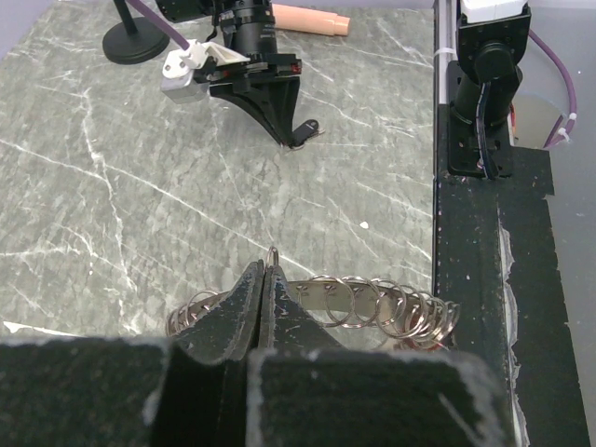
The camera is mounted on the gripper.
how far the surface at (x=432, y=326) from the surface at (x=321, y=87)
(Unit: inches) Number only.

14.1

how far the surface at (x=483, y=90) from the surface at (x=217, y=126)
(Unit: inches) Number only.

12.8

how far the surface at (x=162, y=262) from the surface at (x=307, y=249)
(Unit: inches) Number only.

6.3

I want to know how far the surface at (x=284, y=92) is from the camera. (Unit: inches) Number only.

18.3

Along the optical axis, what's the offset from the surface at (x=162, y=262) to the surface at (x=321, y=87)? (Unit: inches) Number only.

5.3

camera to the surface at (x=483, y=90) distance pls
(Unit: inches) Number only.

17.3

